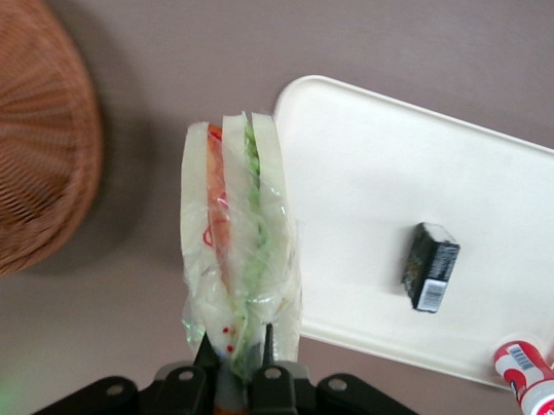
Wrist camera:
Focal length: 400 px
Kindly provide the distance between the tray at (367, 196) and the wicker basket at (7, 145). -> About 14.1 in.
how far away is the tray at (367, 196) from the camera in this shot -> About 15.9 in.
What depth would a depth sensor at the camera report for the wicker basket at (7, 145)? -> About 15.5 in.
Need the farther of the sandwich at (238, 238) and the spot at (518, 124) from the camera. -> The spot at (518, 124).
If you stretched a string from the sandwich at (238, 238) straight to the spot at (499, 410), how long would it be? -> About 19.4 in.
